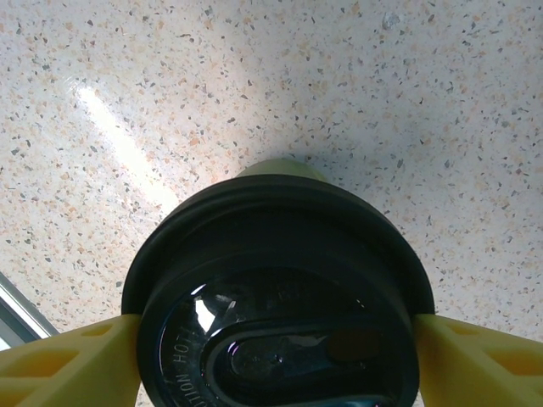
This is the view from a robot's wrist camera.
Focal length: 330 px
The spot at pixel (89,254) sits 8.4 inches from the camera.
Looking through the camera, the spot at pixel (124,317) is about 3.4 inches away.
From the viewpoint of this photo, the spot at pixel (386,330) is 3.1 inches away.
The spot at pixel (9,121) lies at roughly 7.4 inches from the camera.
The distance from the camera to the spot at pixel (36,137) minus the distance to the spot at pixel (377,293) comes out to 4.5 inches.
